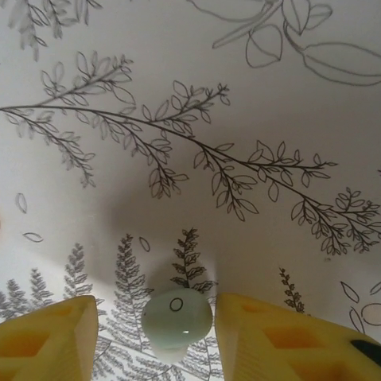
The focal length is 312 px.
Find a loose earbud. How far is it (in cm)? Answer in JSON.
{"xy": [176, 316], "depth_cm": 8.9}
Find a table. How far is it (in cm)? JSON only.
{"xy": [230, 118], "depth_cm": 8.0}
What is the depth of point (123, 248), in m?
0.10
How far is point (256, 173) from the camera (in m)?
0.08
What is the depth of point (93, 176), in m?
0.09
